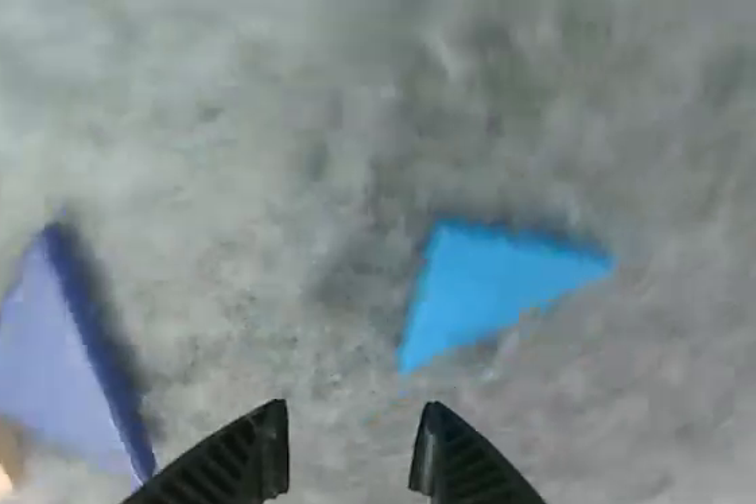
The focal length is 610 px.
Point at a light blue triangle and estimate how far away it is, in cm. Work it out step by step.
Location: (487, 282)
Endpoints: (464, 220), (511, 324)
Size in the image = sqrt((511 - 464)^2 + (324 - 220)^2) = 114 px
Physical size ≈ 2.3 cm
Distance from the camera = focal length * physical size / size in the image = 610 * 2.3 / 114 = 12.3 cm
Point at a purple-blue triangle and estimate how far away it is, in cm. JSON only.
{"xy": [53, 361], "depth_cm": 13.4}
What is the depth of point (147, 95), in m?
0.11
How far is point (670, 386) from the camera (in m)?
0.14
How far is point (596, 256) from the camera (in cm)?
11.8
